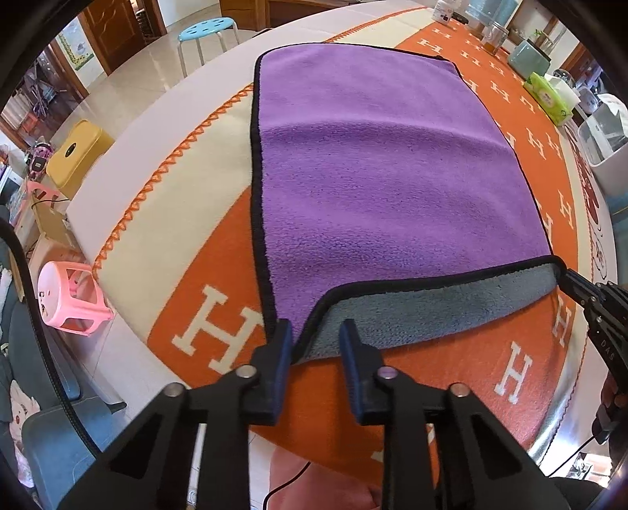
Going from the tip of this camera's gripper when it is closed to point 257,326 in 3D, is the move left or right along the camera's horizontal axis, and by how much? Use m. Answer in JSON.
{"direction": "left", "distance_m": 0.032}

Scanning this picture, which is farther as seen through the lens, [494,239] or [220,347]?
[494,239]

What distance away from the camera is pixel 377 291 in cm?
13.7

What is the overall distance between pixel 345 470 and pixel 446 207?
20.2cm

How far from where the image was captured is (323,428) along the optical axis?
0.411 feet

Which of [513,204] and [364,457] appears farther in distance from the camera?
[513,204]

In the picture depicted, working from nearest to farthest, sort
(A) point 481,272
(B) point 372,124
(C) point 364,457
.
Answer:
1. (C) point 364,457
2. (A) point 481,272
3. (B) point 372,124

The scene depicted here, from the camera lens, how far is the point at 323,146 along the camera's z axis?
0.525ft

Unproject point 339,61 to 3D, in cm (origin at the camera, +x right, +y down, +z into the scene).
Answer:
(2.9, -22.4, 19.3)

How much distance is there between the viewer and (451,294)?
0.138 m

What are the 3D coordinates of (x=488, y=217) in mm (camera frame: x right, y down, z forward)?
(149, -42, 162)

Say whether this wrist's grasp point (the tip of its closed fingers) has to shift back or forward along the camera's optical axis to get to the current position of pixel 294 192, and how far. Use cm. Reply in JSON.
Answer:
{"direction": "forward", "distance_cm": 1.9}

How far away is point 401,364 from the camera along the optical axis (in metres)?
0.137

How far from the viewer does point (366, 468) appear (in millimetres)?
119

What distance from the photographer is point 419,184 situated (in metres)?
0.160

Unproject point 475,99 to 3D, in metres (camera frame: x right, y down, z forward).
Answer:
(0.215, -0.221, 0.206)

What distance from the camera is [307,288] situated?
0.136 metres

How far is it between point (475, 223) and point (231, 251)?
7.19 inches

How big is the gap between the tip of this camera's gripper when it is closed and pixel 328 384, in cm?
3.7

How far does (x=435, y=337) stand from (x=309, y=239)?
0.330 ft

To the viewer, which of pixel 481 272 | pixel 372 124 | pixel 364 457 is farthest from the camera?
pixel 372 124

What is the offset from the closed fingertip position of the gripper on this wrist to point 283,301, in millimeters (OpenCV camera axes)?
(-16, -15, 3)

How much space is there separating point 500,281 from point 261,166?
19.5 cm

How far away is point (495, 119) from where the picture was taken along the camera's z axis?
0.210 metres

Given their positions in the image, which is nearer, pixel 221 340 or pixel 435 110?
pixel 221 340

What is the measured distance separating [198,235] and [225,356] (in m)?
0.079

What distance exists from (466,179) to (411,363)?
0.156 metres
